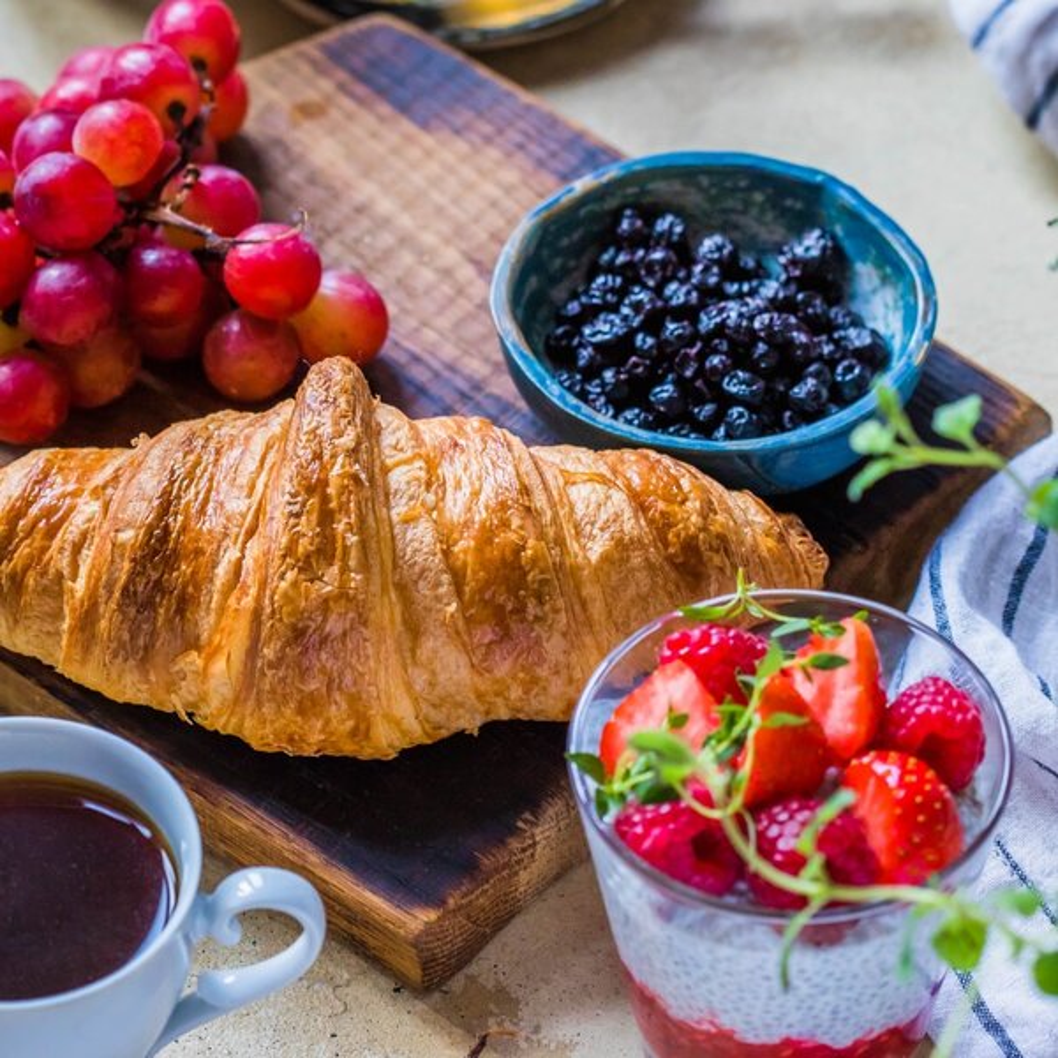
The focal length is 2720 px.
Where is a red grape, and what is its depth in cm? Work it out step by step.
Location: (64, 201)
Edges: (18, 178), (111, 226)
Span in the image = √((111 - 18)² + (226 - 178)²) = 105 px
Real span ≈ 2.4 cm
Distance from the camera = focal length · real span / span in the image = 2720 · 2.4 / 105 = 62.2 cm
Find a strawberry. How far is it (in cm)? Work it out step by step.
Location: (905, 815)
Edges: (871, 752), (935, 871)
Span in the image = √((935 - 871)² + (871 - 752)²) = 135 px
Real span ≈ 2.4 cm
Distance from the camera = focal length · real span / span in the image = 2720 · 2.4 / 135 = 48.4 cm
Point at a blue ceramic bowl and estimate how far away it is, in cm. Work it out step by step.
Location: (757, 230)
Edges: (492, 279), (933, 314)
Span in the image = √((933 - 492)² + (314 - 279)²) = 442 px
Real span ≈ 10.5 cm
Distance from the camera = focal length · real span / span in the image = 2720 · 10.5 / 442 = 64.6 cm
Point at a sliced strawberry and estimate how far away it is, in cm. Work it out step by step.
Location: (845, 688)
Edges: (841, 623), (850, 759)
Span in the image = √((850 - 841)² + (759 - 623)²) = 136 px
Real span ≈ 2.5 cm
Distance from the camera = focal length · real span / span in the image = 2720 · 2.5 / 136 = 50.0 cm
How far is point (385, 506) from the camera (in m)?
0.561
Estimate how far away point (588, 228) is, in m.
0.658
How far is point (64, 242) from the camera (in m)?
0.615
